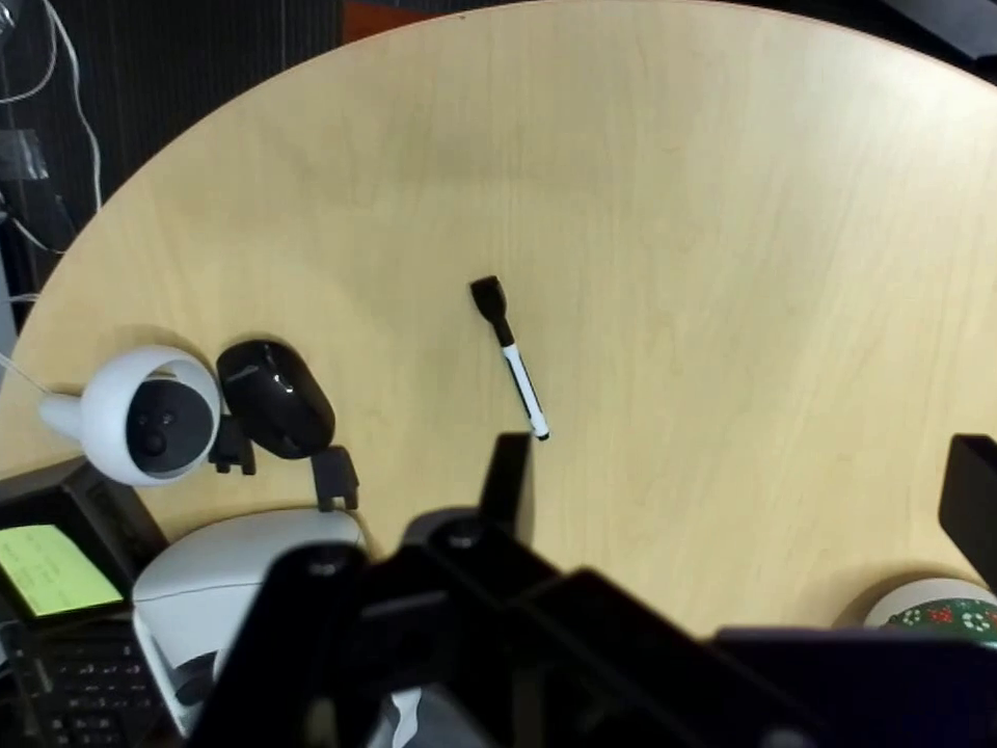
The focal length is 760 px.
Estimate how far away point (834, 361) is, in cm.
50.9
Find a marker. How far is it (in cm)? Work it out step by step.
Pixel: (487, 292)
Endpoints: (482, 278), (535, 435)
Apparent size = √((535 - 482)² + (435 - 278)²) = 166 px
Actual size ≈ 12.0 cm
Depth = focal length · actual size / apparent size = 760 · 12.0 / 166 = 54.9 cm
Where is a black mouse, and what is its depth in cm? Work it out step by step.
Pixel: (275, 398)
Endpoints: (239, 343), (311, 455)
Apparent size = √((311 - 239)² + (455 - 343)²) = 133 px
Actual size ≈ 9.3 cm
Depth = focal length · actual size / apparent size = 760 · 9.3 / 133 = 53.1 cm
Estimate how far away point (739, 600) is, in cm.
59.3
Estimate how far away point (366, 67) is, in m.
0.455
